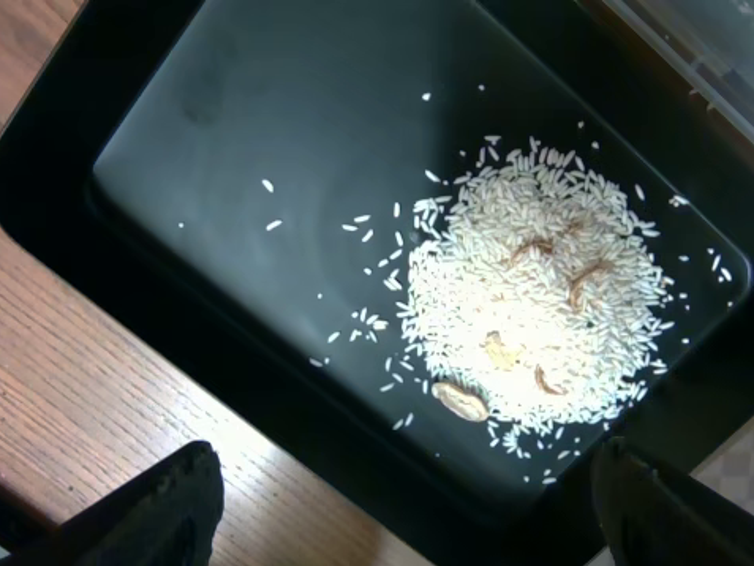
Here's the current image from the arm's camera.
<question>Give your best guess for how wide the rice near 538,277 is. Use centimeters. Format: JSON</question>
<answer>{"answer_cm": 12.1}</answer>
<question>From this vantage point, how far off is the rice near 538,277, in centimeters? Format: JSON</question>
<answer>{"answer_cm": 21.2}</answer>
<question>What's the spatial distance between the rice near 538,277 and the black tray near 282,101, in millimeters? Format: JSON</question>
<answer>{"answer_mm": 126}</answer>
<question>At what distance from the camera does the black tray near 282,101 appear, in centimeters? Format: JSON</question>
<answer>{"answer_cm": 20.7}</answer>
